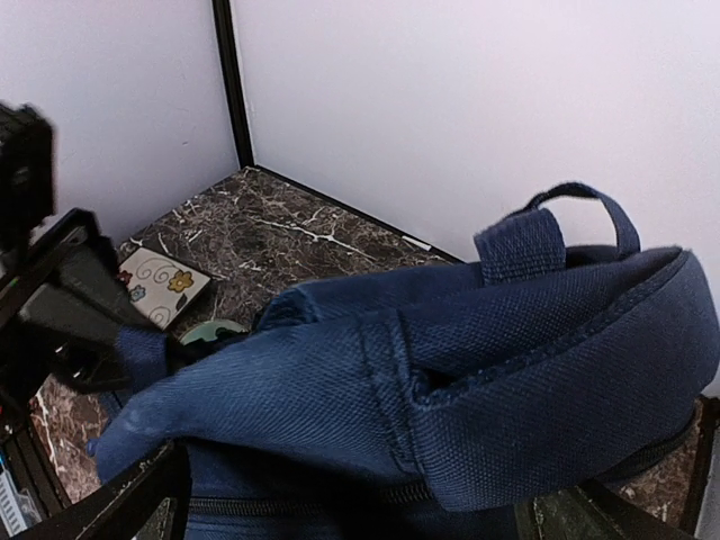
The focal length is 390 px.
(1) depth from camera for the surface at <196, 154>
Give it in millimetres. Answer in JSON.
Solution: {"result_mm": 849}
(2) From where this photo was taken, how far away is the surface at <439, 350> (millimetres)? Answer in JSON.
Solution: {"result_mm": 70}
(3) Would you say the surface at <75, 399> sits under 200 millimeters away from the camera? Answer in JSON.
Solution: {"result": false}
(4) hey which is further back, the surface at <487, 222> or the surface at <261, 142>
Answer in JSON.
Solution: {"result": "surface at <261, 142>"}
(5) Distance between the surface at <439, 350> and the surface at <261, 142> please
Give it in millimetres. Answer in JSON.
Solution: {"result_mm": 926}
